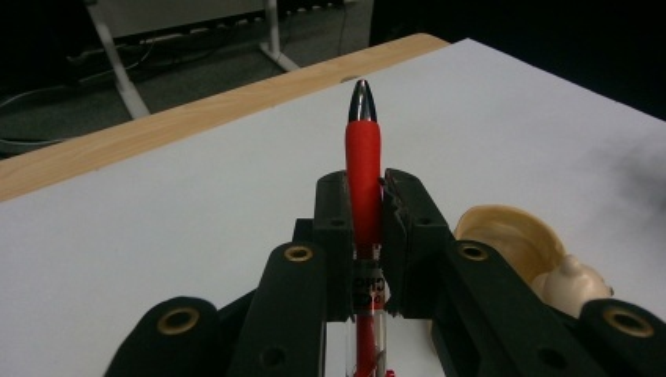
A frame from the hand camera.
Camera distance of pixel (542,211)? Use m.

roughly 0.323 metres

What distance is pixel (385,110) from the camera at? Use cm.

roughly 42.9 centimetres

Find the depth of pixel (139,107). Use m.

roughly 1.454 metres

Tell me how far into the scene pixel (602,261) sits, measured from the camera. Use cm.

roughly 28.5 centimetres

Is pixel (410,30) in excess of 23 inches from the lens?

yes

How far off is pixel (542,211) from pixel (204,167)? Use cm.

roughly 33.1 centimetres

